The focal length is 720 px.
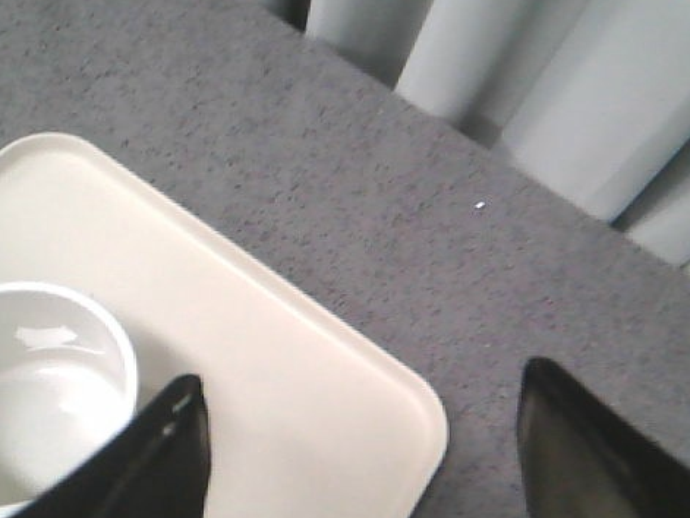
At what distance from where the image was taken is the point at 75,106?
465mm

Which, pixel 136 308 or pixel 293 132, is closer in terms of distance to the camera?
pixel 136 308

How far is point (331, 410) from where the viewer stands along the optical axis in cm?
40.0

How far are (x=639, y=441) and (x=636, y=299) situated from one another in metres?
0.42

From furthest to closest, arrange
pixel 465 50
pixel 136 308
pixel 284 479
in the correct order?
pixel 465 50
pixel 136 308
pixel 284 479

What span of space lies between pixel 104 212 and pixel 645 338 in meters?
0.35

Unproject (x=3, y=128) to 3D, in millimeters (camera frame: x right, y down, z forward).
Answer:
(-209, -81, 447)

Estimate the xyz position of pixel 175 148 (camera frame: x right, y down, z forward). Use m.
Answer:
(-0.109, -0.071, 0.464)

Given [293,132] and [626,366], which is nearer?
[626,366]

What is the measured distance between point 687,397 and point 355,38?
1.128ft

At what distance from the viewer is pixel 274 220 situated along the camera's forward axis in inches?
17.80

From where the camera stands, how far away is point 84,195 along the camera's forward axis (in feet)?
1.42

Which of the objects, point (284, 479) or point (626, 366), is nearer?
point (284, 479)

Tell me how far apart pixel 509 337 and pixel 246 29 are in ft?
0.95

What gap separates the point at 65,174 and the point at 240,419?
0.18 meters

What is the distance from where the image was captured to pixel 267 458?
1.256 ft

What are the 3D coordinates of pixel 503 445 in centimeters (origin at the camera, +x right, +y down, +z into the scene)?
(9.0, 10.5, 41.4)

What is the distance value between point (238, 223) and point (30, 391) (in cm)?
14.7

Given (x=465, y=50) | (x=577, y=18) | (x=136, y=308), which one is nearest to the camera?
(x=136, y=308)

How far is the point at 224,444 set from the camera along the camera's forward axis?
38.2cm

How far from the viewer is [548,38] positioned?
462mm

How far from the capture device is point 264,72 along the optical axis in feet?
1.67

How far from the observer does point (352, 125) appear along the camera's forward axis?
1.645ft
